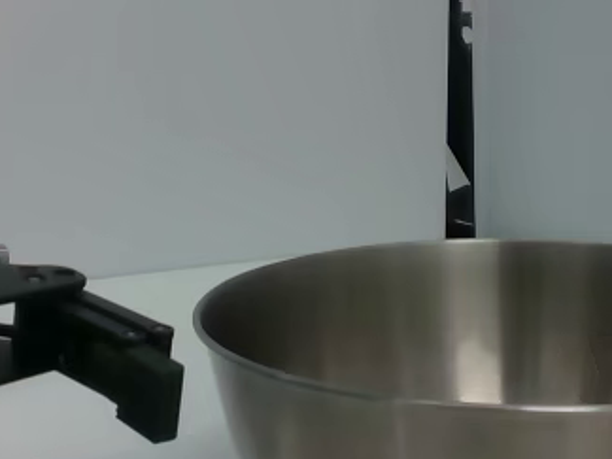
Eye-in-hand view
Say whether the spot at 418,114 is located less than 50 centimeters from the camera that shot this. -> Nope
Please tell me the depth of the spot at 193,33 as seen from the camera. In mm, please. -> 906 millimeters
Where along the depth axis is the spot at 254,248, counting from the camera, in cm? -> 96.7 centimeters
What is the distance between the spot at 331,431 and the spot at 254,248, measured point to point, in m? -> 0.637 meters
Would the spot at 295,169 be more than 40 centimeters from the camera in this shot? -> Yep
